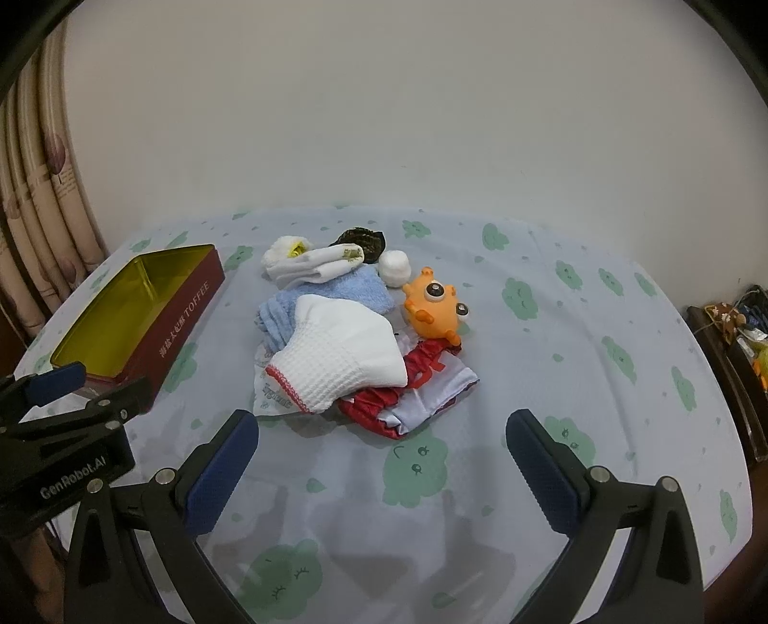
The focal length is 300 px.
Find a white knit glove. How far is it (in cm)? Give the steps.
Position in the image: (342, 349)
Edges: (266, 367), (391, 329)
Span in the image = √((391 - 266)² + (367 - 329)²) = 131 px
Actual span ≈ 9.0 cm
Distance = focal length × actual span / span in the image = 300 × 9.0 / 131 = 20.6 cm
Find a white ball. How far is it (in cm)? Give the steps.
Position in the image: (393, 267)
Edges: (394, 250), (394, 287)
Span in the image = 287 - 250 = 37 px
Actual span ≈ 4.2 cm
Distance = focal length × actual span / span in the image = 300 × 4.2 / 37 = 34.1 cm
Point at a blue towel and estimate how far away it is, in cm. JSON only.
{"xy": [364, 287], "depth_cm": 25.2}
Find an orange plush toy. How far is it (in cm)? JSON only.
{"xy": [433, 308], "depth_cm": 23.6}
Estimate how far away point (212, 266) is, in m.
0.331
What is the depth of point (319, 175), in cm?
47.0
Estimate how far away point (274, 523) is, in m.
0.156
